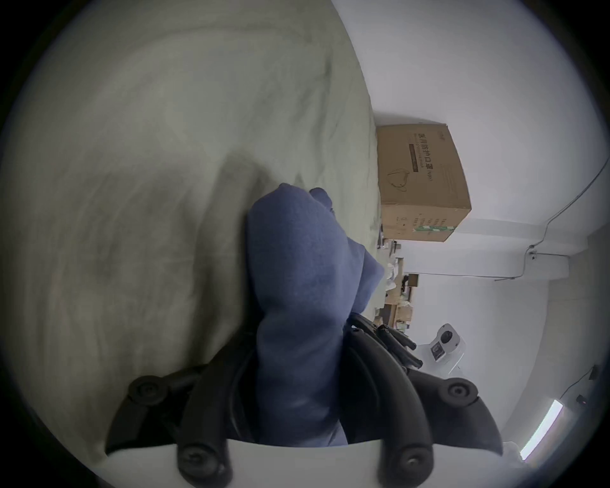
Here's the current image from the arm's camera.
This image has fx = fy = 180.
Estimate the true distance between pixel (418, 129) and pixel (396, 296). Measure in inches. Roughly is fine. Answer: ~61 inches
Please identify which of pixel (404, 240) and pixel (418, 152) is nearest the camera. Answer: pixel (418, 152)
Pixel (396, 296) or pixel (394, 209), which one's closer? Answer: pixel (394, 209)
